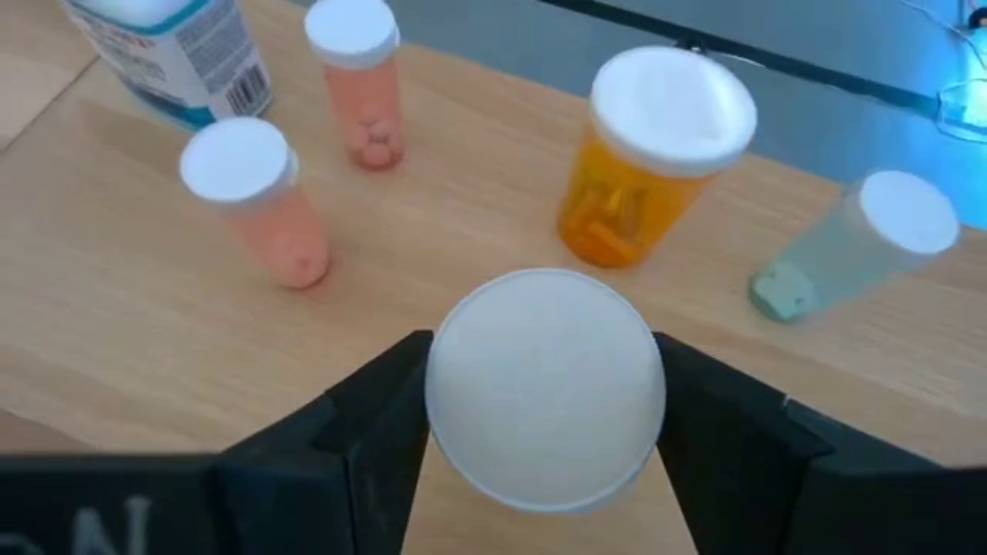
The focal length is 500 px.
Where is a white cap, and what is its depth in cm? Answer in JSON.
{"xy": [546, 375], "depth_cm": 9.0}
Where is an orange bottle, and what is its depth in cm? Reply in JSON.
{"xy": [673, 117], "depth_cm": 13.4}
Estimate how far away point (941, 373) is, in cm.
18.0
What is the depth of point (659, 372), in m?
0.094
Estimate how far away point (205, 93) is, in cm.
17.7
